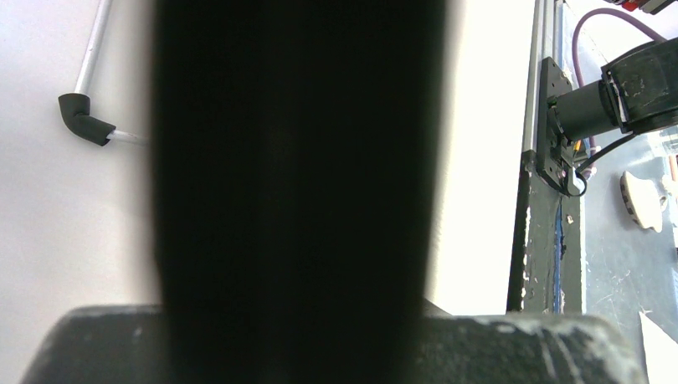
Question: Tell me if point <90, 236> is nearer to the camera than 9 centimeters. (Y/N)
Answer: N.

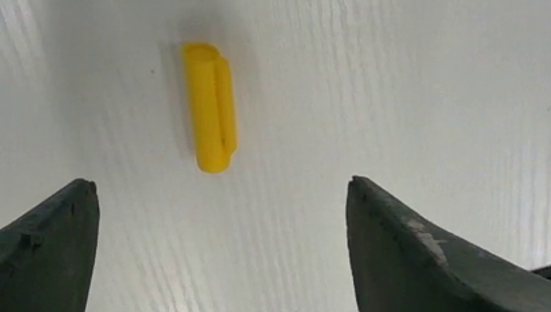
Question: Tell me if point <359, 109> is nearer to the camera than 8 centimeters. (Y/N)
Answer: N.

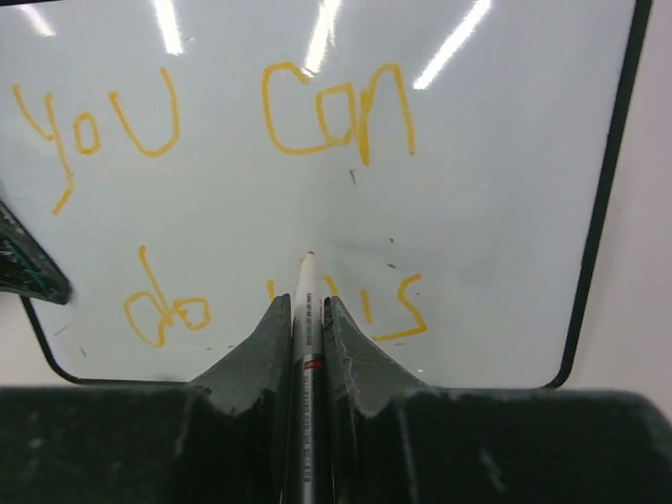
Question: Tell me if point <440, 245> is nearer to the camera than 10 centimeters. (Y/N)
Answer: N.

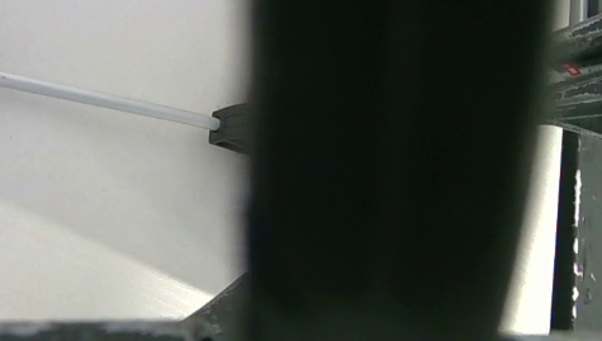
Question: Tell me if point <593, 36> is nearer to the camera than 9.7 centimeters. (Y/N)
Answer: N.

